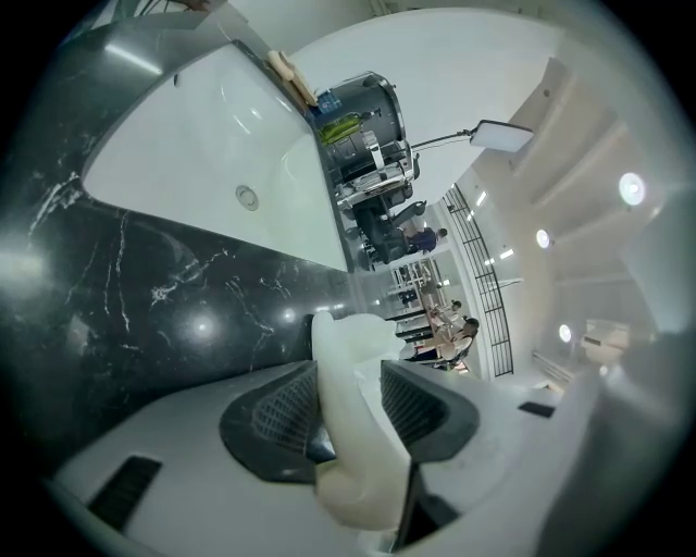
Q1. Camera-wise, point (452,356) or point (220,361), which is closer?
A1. point (220,361)

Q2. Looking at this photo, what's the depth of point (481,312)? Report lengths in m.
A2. roughly 4.76 m

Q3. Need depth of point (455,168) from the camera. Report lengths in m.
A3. roughly 2.42 m

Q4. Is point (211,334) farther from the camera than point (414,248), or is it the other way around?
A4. point (414,248)

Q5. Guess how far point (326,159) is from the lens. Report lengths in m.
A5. roughly 0.37 m

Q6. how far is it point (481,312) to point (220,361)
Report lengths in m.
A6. roughly 6.64 m

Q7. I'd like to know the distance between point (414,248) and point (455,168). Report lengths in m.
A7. roughly 1.80 m

